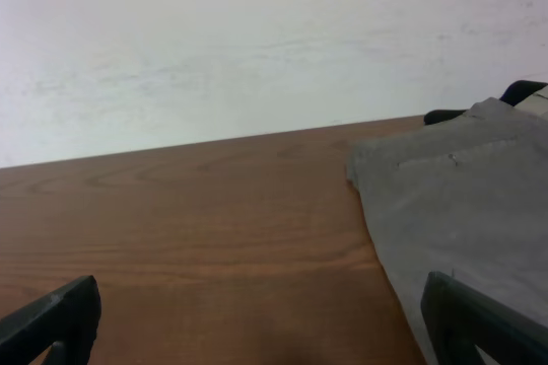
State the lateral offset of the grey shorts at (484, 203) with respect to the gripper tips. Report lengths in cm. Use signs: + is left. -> -21.5
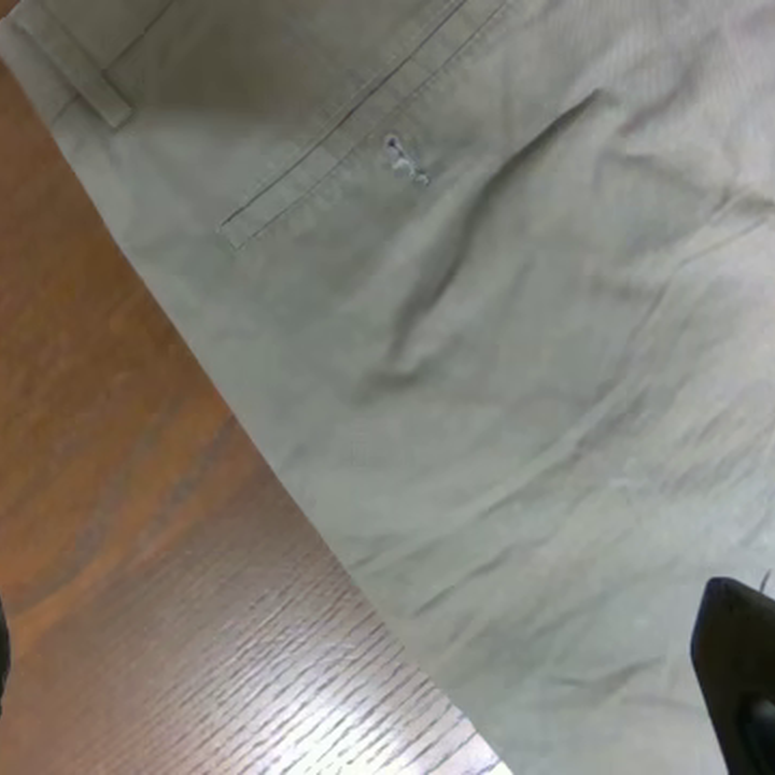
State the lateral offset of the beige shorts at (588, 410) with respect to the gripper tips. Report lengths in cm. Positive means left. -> -8.9
